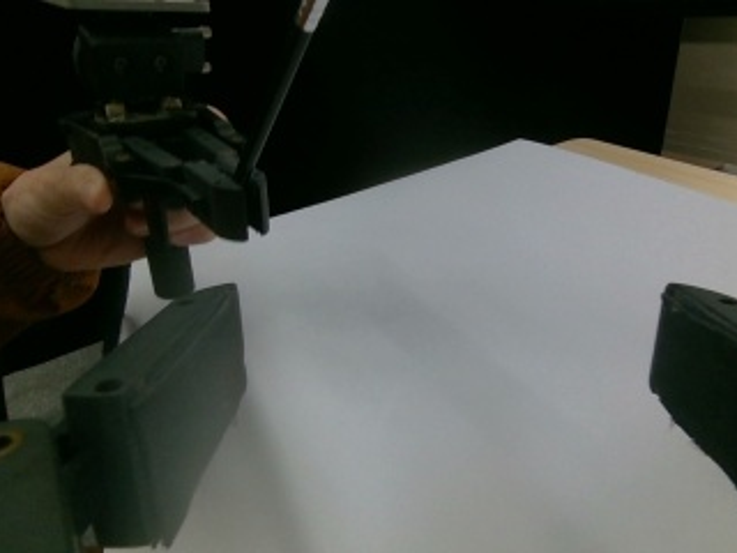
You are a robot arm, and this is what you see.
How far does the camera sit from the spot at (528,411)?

about 10.2 inches

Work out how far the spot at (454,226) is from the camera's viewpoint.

about 18.1 inches

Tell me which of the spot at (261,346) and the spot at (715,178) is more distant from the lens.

the spot at (715,178)

